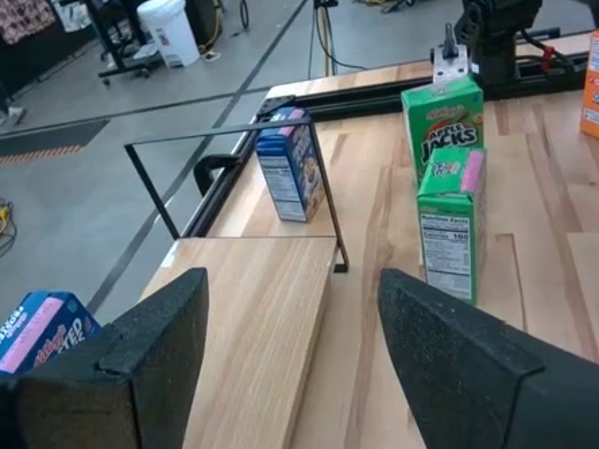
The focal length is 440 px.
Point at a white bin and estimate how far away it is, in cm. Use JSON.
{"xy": [167, 24], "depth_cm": 402.5}
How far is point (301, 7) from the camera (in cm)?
454.4
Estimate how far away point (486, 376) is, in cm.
6.5
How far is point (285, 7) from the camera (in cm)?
481.5
